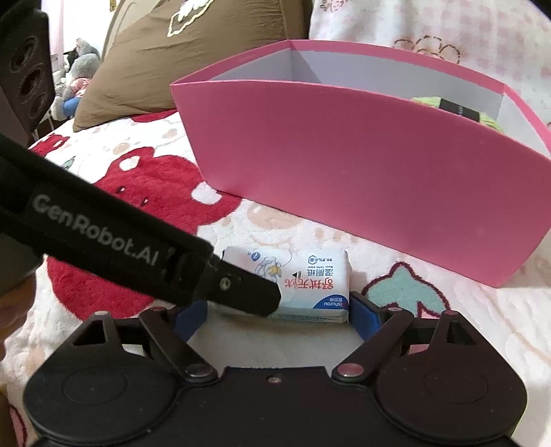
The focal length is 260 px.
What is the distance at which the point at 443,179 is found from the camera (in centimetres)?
11.4

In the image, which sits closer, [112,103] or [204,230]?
[204,230]

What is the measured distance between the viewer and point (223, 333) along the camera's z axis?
0.14 m

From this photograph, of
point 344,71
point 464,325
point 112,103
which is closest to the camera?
point 464,325

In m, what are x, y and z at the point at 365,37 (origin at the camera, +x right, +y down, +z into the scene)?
(0.123, -0.273, 0.253)

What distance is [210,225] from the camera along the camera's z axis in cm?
21.0

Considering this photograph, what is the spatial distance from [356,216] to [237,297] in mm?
110

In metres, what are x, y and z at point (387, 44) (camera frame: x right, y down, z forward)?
(0.146, -0.250, 0.236)

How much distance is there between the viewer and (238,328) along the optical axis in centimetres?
14.6

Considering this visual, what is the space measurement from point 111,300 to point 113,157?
27.6cm

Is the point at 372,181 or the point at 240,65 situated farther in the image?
the point at 240,65

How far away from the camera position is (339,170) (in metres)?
0.15

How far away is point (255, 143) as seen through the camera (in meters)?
0.17

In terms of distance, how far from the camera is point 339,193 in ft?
0.54

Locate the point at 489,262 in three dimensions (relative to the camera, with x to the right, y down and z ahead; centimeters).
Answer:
(14.4, 1.6, 12.7)

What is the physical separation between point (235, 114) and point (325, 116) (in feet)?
0.21

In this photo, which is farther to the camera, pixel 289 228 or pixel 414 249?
pixel 289 228

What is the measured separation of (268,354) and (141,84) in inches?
21.45

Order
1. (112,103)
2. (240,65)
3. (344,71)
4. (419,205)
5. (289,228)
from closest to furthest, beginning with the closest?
(419,205) < (289,228) < (240,65) < (344,71) < (112,103)

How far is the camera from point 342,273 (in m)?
0.13

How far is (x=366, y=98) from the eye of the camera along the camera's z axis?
10.7 centimetres

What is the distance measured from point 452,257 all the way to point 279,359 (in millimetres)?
132

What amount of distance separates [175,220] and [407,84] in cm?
29.7
